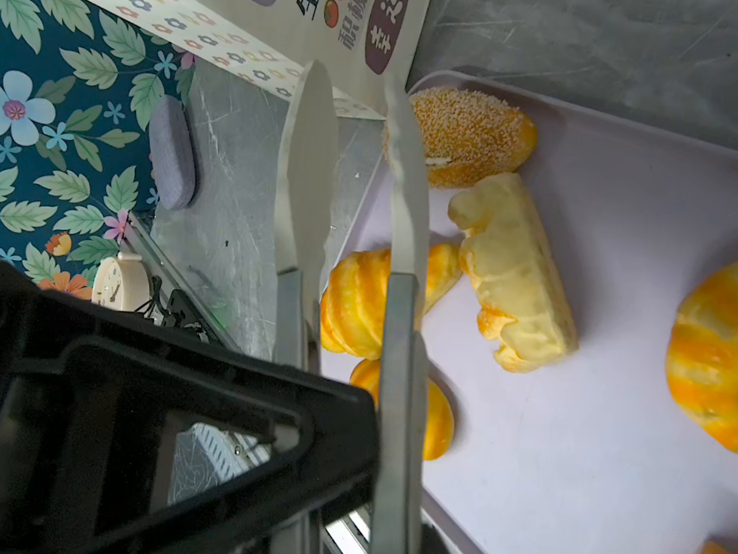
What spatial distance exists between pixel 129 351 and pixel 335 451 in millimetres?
47

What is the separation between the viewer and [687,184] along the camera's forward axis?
0.251 meters

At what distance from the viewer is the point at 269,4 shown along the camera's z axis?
0.898ft

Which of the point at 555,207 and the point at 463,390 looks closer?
the point at 555,207

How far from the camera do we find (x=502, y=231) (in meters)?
0.254

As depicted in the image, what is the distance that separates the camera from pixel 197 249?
0.571m

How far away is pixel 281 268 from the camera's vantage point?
117 millimetres

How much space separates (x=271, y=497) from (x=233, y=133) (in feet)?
1.710

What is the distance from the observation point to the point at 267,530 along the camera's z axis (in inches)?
3.12

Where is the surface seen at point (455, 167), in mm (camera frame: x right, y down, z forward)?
(55, -65, 293)

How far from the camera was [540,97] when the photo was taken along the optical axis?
0.978 ft

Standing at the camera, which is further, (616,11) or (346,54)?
(346,54)

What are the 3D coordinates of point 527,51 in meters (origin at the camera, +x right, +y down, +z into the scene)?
(0.106, -0.143, 0.317)

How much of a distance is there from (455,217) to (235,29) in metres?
0.170

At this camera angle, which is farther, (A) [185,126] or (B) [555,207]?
(A) [185,126]

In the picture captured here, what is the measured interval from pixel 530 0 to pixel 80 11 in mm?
572

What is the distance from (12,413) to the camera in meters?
0.077
